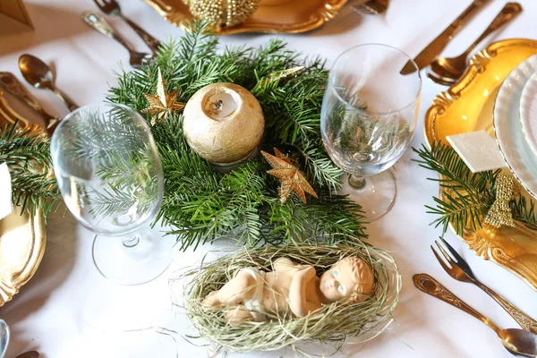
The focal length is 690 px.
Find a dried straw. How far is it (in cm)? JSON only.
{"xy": [288, 325], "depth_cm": 67.4}
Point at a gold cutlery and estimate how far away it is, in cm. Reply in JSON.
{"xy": [113, 35], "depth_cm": 92.7}
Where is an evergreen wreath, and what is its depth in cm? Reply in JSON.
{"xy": [251, 183], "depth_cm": 75.2}
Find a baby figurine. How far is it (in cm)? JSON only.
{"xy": [291, 289], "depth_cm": 68.3}
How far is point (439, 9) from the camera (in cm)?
96.6
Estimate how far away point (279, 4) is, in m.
0.950
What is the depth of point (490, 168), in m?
0.774
